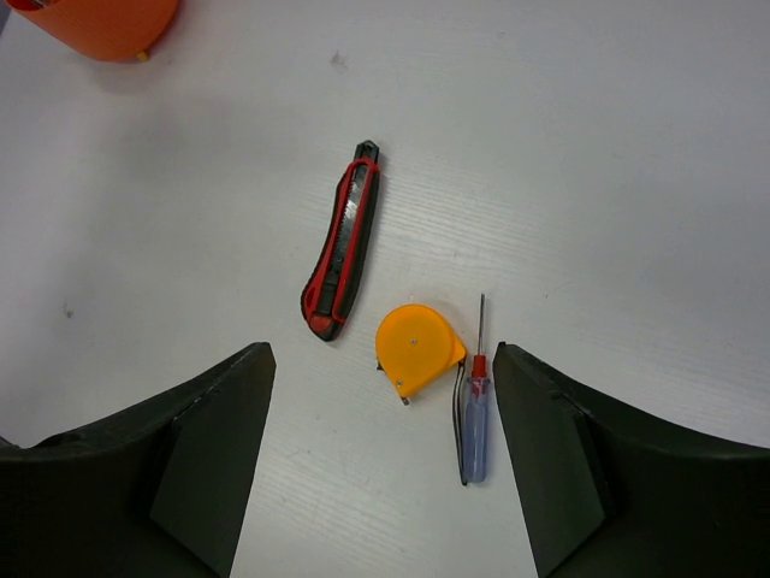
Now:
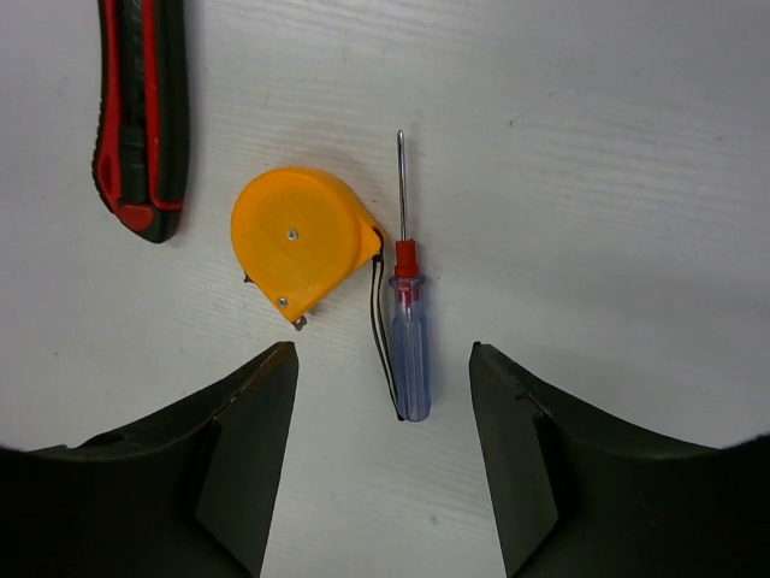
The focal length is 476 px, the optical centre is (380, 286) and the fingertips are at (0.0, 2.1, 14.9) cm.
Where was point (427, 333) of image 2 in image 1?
[488, 421]
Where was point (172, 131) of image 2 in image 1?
[353, 278]
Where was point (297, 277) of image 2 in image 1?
[411, 368]
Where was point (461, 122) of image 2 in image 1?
[517, 292]
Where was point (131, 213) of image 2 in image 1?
[317, 321]
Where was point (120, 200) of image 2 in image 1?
[314, 312]
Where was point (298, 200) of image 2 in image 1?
[420, 322]
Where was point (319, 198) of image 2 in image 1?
[432, 321]
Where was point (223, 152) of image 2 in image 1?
[377, 294]
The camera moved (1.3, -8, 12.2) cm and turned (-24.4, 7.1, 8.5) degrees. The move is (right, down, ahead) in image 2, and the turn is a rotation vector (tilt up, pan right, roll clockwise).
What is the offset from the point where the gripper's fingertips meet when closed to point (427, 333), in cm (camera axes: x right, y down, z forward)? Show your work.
Same point in image 1: (488, 421)
Lens distortion: small
Without the rotation = (488, 421) rotated by (24.4, -7.1, -8.5) degrees = (428, 202)
Parallax in y = 202 - 333 = -131 px
Pixels from centre = 202 - 286 = -84 px
Depth = (focal length × move down - pixels from centre × move ahead) / parallax = (476 × (-8) - (-84) × 12.2) / (-131) = (-3808 - (-1024.8)) / (-131) = -2783.2 / (-131) = 21.2 cm
Right of the camera = (x - centre x) × depth / focal length = (427 - 380) × 21.2 / 476 = 2.1 cm
Down from the camera = (y - centre y) × depth / focal length = (333 - 286) × 21.2 / 476 = 2.1 cm
Offset = (right, down, depth) - fingertips = (2.1, 2.1, 21.2) - (0.0, 2.1, 14.9) = (2.1, 0.0, 6.3) cm
Between the fingers? no
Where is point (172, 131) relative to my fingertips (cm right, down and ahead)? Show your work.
Same point in image 1: (353, 278)
Lens distortion: small
Without the rotation = (353, 278) rotated by (24.4, -7.1, -8.5) degrees = (269, 69)
Parallax in x = 269 - 172 = 97 px
Pixels from centre = 269 - 380 = -111 px
Depth = (focal length × move right - pixels from centre × move ahead) / parallax = (476 × 1.3 - (-111) × 12.2) / 97 = (618.8 - (-1354.2)) / 97 = 1973 / 97 = 20.3 cm
Right of the camera ≈ -9.0 cm
Down from the camera ≈ -6.7 cm
Offset = (right, down, depth) - fingertips = (-9.0, -6.7, 20.3) - (0.0, 2.1, 14.9) = (-9.0, -8.8, 5.4) cm
Between the fingers? no
